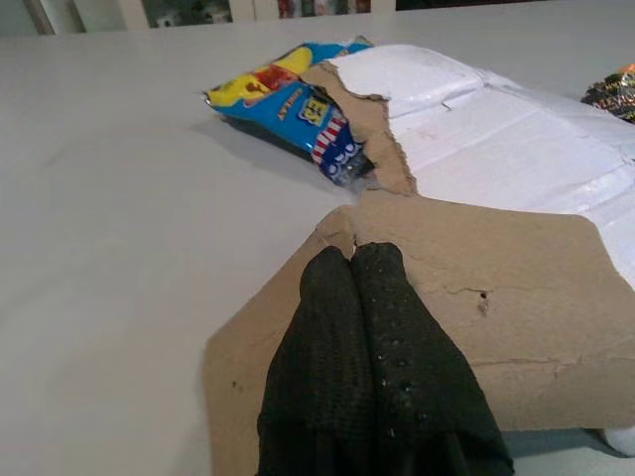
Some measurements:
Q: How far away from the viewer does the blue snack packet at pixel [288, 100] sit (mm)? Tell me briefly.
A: The blue snack packet at pixel [288, 100] sits about 246 mm away.
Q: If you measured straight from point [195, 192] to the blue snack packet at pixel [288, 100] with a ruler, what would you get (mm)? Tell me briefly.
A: Roughly 80 mm.
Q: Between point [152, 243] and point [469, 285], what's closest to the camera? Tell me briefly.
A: It looks like point [469, 285] is nearer.
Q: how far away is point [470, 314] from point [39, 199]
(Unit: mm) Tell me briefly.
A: approx 254 mm
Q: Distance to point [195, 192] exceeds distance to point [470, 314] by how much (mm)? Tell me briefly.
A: 126 mm.
